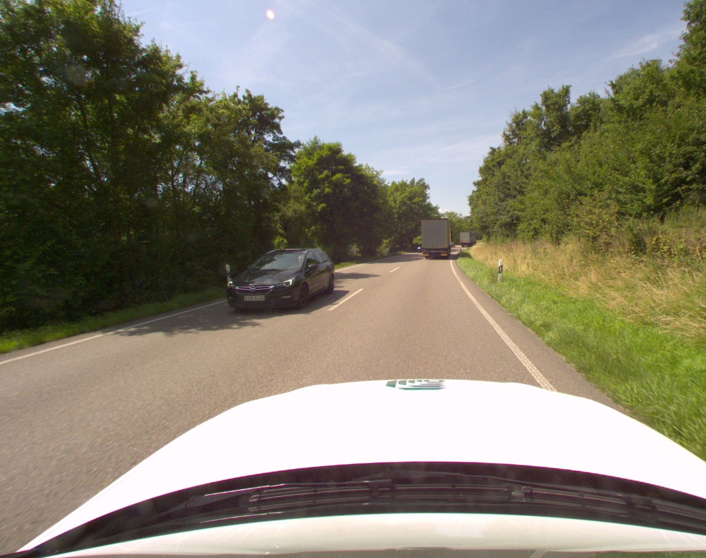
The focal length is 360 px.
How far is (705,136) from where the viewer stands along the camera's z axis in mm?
9243

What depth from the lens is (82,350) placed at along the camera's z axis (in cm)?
653

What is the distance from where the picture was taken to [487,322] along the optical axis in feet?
22.3

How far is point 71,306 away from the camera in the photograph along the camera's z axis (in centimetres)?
1070

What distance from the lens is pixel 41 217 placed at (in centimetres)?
944

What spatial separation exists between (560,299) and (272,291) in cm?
697

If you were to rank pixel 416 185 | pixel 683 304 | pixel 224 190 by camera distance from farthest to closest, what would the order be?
pixel 416 185, pixel 224 190, pixel 683 304

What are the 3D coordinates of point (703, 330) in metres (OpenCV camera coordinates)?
(4.72, 0.72, 4.24)

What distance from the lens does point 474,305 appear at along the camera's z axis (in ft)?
28.6

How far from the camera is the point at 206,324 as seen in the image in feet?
26.0

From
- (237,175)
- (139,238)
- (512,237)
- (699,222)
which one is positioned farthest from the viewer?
(512,237)

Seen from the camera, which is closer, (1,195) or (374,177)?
(1,195)

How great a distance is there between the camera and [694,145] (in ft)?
31.0

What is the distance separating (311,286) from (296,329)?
9.76 feet

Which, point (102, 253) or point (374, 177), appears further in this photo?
point (374, 177)

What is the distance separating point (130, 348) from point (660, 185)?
1499 cm

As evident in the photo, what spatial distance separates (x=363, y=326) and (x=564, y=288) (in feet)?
20.0

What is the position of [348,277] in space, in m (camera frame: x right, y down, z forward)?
(-0.06, -0.11, 17.84)

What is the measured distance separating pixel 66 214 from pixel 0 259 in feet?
7.81

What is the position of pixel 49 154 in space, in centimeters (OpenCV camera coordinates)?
(-721, -305, 982)

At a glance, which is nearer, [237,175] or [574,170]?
[574,170]

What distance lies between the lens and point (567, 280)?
31.8 feet

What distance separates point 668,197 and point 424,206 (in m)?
52.2
